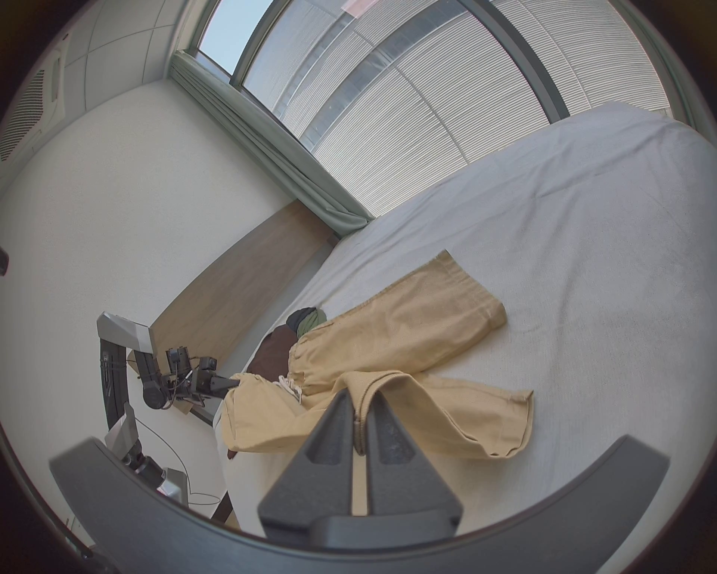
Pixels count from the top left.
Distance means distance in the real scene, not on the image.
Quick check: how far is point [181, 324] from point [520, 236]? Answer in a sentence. The actual distance between point [181, 324] and point [520, 236] is close to 126.6 cm.
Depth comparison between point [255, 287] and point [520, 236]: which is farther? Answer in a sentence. Given point [255, 287] and point [520, 236], the farther one from the lens is point [255, 287].
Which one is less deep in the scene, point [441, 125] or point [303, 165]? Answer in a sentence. Between point [441, 125] and point [303, 165], the one that comes first in depth is point [441, 125].
